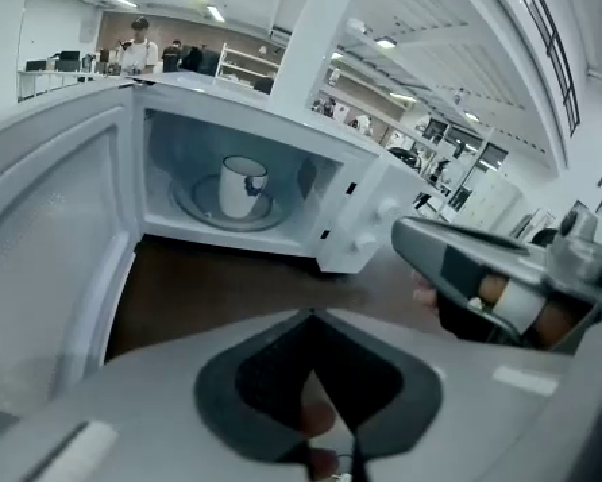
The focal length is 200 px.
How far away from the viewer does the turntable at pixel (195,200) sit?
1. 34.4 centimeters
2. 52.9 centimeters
1
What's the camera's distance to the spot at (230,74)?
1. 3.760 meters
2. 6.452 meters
1
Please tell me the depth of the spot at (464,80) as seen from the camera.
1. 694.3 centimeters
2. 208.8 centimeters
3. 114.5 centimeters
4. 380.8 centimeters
2
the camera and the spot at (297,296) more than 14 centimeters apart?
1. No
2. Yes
2
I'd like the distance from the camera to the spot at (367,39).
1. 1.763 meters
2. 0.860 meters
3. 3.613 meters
2
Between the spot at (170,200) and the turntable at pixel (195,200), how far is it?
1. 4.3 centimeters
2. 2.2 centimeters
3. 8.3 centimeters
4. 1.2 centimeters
1
